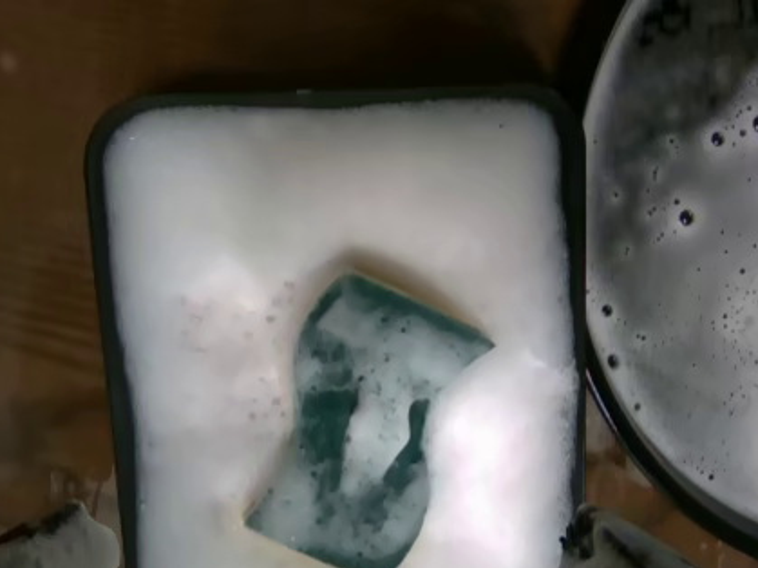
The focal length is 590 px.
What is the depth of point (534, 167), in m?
0.231
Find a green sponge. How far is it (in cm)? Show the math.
Pixel: (366, 420)
Edge pixels: (311, 554), (411, 299)
Size in the image = sqrt((411 - 311)**2 + (554 - 299)**2) = 274 px
Physical size ~ 11.5 cm
Distance from the camera = focal length * physical size / size in the image = 590 * 11.5 / 274 = 24.8 cm
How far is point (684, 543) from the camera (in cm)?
28.7
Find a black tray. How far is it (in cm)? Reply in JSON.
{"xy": [344, 181], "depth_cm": 23.2}
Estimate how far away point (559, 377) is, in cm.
24.8
